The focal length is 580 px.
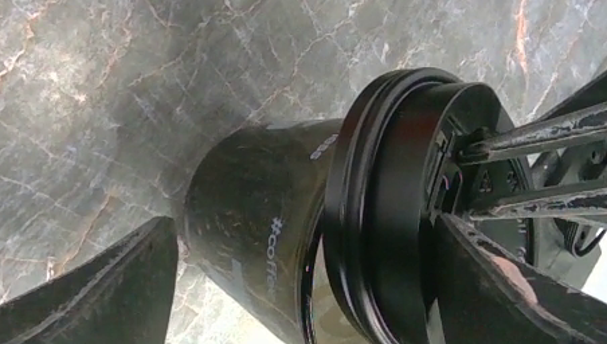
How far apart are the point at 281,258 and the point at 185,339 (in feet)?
0.308

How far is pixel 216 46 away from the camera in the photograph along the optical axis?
218mm

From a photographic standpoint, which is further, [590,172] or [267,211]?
[590,172]

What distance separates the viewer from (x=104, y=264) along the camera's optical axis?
0.359 ft

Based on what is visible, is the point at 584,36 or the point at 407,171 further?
the point at 584,36

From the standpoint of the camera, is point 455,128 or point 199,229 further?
point 199,229

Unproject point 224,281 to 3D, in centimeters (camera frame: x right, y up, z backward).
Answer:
(-2.6, -3.6, -19.1)

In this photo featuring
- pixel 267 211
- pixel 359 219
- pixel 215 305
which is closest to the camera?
pixel 359 219

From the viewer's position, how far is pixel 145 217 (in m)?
0.209

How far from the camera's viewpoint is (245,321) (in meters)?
0.242

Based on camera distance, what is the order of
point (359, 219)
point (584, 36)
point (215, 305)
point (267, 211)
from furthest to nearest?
point (584, 36) → point (215, 305) → point (267, 211) → point (359, 219)

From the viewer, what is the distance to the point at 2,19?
0.172 metres

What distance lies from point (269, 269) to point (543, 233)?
0.280 metres

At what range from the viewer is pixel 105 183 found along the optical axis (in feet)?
0.651

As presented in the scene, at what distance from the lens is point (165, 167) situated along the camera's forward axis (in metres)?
0.211

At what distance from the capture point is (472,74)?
31.6 cm

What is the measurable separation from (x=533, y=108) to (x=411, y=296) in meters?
0.264

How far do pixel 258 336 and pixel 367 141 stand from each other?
0.138 m

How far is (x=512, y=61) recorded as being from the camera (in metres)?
0.339

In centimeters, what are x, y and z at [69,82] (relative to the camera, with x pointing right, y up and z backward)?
(-7.5, 2.9, -18.6)

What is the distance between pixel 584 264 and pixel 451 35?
219 millimetres

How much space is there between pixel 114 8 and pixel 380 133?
0.107 m

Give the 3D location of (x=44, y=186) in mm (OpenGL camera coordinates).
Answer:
(-83, -4, -186)
